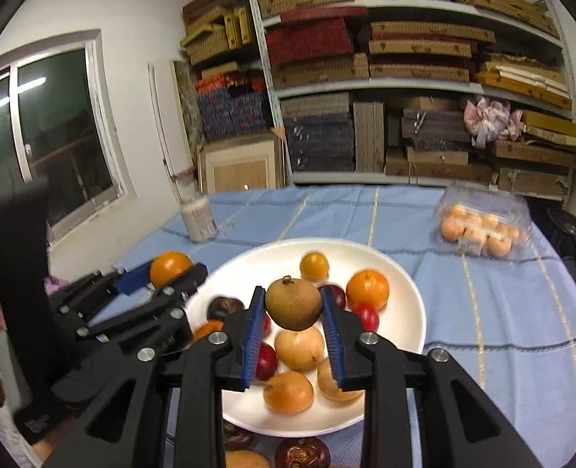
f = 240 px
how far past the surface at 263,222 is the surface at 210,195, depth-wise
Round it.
23 cm

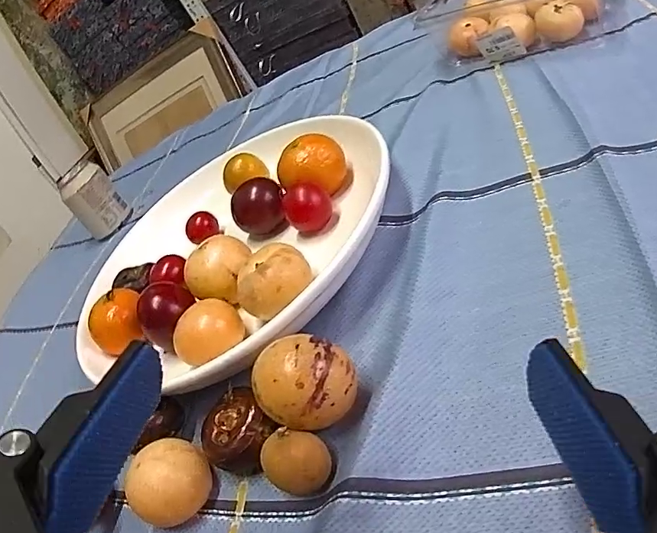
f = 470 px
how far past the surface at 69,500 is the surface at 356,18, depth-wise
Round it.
121 cm

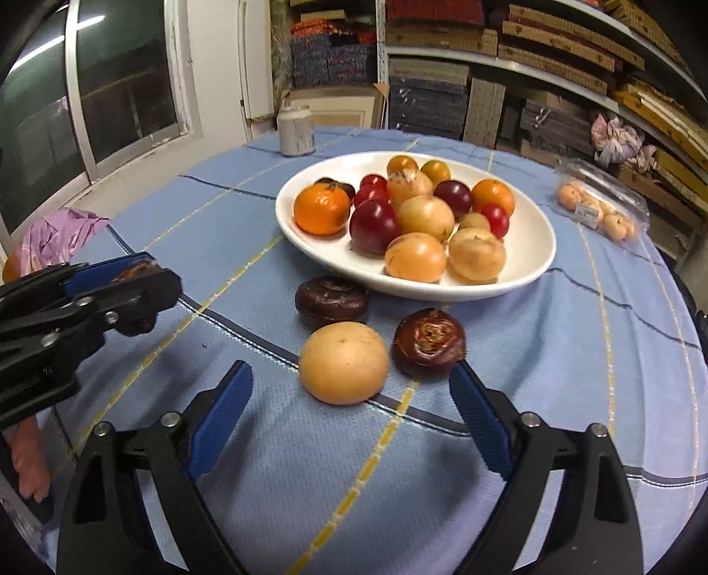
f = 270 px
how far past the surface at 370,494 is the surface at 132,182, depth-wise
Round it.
79 cm

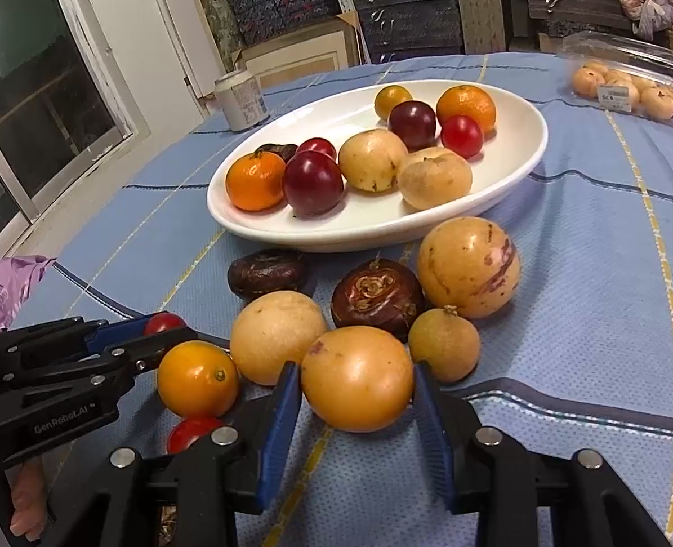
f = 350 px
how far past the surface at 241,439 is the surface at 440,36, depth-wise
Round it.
98 cm

